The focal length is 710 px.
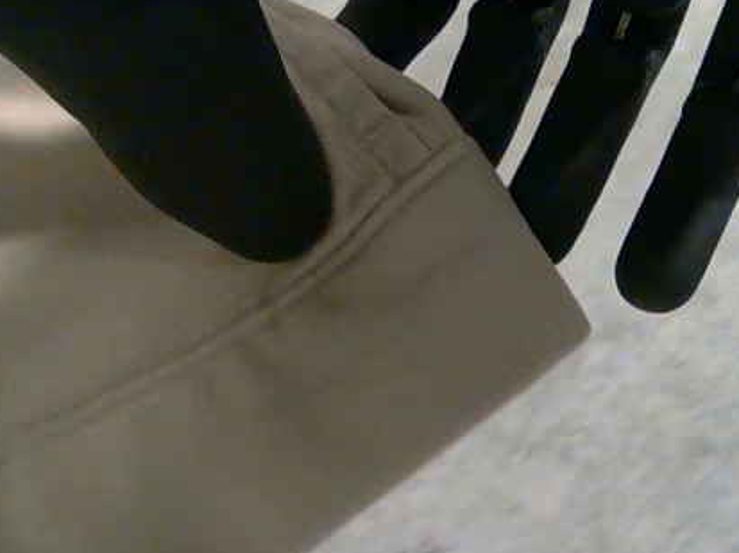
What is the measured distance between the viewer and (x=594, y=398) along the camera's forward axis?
19.48 inches

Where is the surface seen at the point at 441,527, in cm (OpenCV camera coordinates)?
(5.2, 18.2, 50.6)

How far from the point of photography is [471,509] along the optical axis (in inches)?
19.79

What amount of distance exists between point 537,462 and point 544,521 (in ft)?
0.136

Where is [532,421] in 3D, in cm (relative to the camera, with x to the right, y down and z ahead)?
(11.9, 10.5, 50.3)

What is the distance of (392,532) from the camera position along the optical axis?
0.514 meters

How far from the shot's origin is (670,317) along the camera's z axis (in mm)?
492

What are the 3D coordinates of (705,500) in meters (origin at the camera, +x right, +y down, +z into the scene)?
(0.233, 0.155, 0.464)

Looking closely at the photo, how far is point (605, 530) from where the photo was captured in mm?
478

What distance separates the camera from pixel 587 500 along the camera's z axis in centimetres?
48.4

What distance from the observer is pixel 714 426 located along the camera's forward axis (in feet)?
1.546

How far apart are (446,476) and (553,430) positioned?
0.085m

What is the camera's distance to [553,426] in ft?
1.636

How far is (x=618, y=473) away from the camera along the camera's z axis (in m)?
0.482
